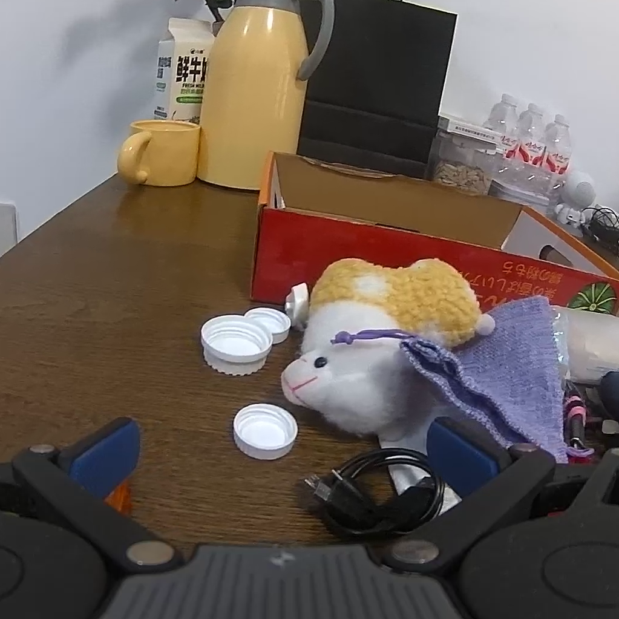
Q1. Suppose the purple knitted pouch is moved to where the white bottle cap @ [265, 431] now sits. Which way does it go in the image, left or right? Answer in JSON.
A1. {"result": "left"}

Q2. Imagine a barrier running down the left edge of the frame. Which would be nearer to it sideways, the plush toy or the purple knitted pouch? Answer in JSON.
A2. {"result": "the plush toy"}

Q3. Someone told to hand over the right one of the white bottle cap @ [265, 431] and the plush toy, as seen in this photo, gives the white bottle cap @ [265, 431]. Was that wrong? Answer in JSON.
A3. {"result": "yes"}

